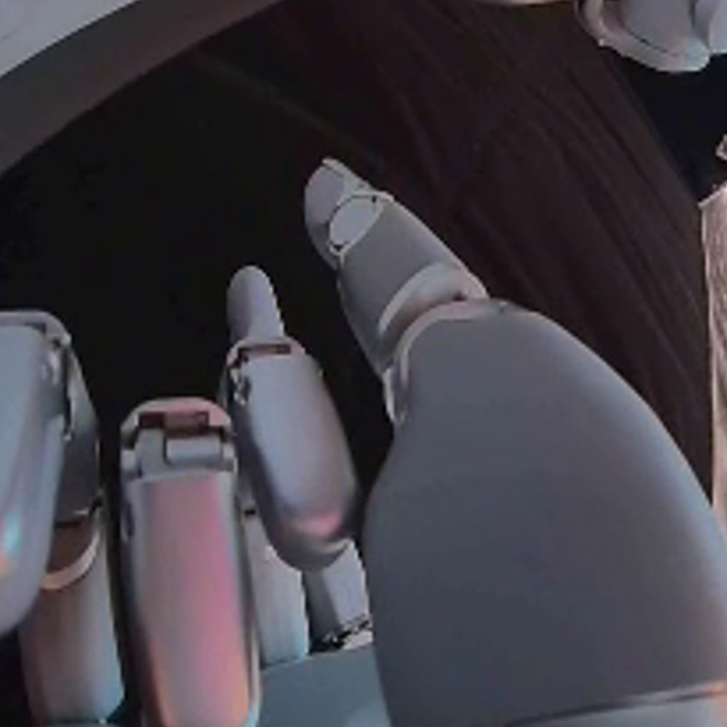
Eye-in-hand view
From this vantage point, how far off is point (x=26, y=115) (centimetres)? 25.6cm.
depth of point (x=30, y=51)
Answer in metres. 0.212m.
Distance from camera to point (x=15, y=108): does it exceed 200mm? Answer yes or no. Yes.
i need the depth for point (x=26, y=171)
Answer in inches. 11.1in.
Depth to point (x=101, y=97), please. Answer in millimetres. 323mm.
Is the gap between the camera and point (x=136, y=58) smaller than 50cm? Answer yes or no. Yes.
